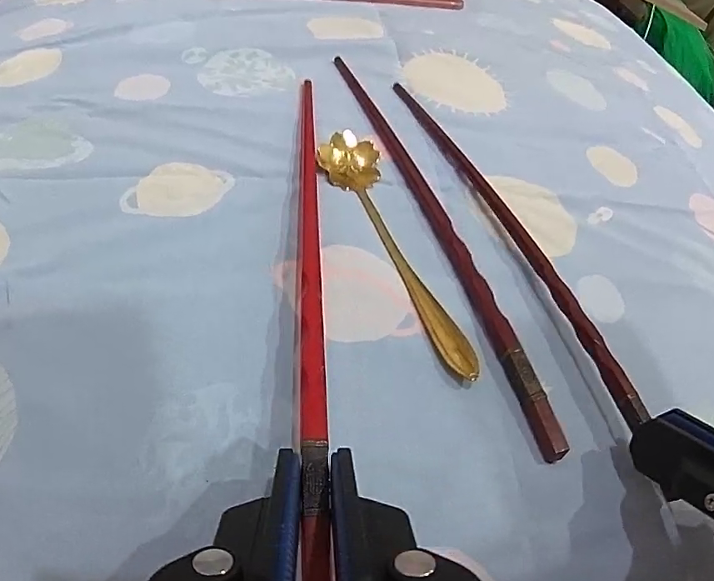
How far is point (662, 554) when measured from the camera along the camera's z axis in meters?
0.13

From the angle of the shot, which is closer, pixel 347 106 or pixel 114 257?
pixel 114 257

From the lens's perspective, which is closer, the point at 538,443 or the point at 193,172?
the point at 538,443

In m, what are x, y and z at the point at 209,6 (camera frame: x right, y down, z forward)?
(-0.100, -0.204, 0.313)

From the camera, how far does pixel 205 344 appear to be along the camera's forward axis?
15.4 centimetres

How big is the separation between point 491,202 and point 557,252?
0.04 meters

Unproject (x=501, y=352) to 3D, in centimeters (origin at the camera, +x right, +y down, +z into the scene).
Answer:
(5.0, 2.0, 17.0)

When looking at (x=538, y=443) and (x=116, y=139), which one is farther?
(x=116, y=139)

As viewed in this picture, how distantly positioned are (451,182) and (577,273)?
0.224 feet

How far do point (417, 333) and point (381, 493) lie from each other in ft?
0.19

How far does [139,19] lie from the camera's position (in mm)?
291

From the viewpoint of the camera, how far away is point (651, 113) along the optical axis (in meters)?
0.33

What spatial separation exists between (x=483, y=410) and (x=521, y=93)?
0.22m

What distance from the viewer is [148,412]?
138 mm

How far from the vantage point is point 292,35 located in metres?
0.29

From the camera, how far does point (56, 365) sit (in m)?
0.14

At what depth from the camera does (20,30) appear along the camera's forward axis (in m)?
0.28

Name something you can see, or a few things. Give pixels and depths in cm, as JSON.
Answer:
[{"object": "gold flower-bowl spoon", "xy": [401, 254], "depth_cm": 19.2}, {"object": "bright red chopstick", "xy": [311, 281], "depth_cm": 17.0}, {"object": "dark red chopstick", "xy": [462, 262], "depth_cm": 19.1}]
